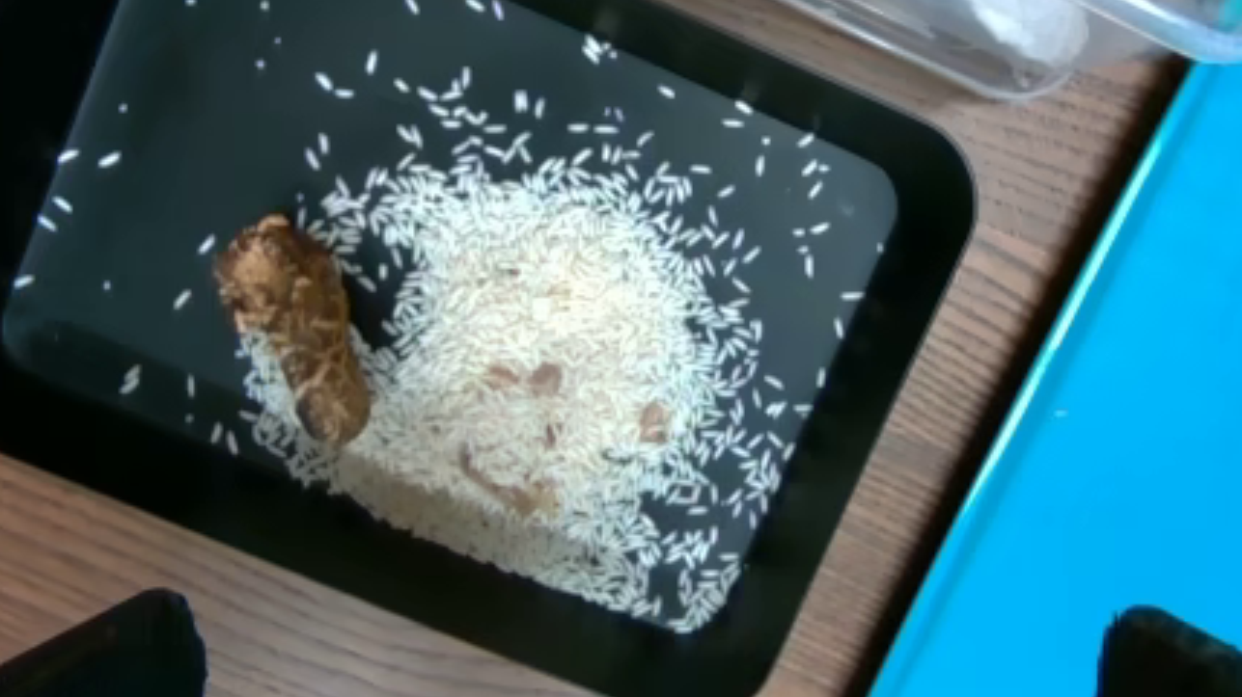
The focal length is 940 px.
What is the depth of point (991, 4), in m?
0.263
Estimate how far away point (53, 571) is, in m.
0.303
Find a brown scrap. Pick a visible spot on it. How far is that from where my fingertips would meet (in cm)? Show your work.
Where the fingertips would meet: pixel (644, 644), depth ≈ 9.5 cm
Brown scrap: pixel (276, 270), depth ≈ 27.0 cm
Ahead = object depth − fingertip depth = 27.0 − 9.5 = 17.5 cm
Right of the fingertips ≈ -10.8 cm
Down from the fingertips ≈ -4.6 cm
Total distance = √(ahead² + right² + down²) = √(17.5² + (-10.8)² + (-4.6)²) = 21.1 cm
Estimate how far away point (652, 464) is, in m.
0.300
